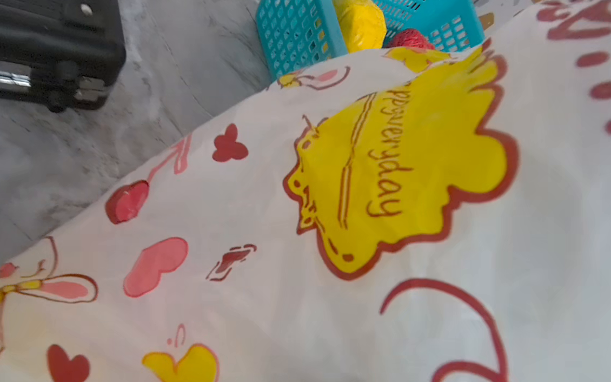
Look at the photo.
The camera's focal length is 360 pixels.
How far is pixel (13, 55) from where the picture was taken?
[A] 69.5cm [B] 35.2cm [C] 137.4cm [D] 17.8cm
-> [D] 17.8cm
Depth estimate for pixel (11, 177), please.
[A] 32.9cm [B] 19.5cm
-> [B] 19.5cm
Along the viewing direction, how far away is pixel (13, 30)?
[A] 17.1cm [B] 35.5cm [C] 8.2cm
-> [A] 17.1cm
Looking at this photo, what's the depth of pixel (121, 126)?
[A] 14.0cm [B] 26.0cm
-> [B] 26.0cm
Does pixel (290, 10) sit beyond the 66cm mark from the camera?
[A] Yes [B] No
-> [B] No
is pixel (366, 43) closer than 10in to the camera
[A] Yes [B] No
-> [B] No
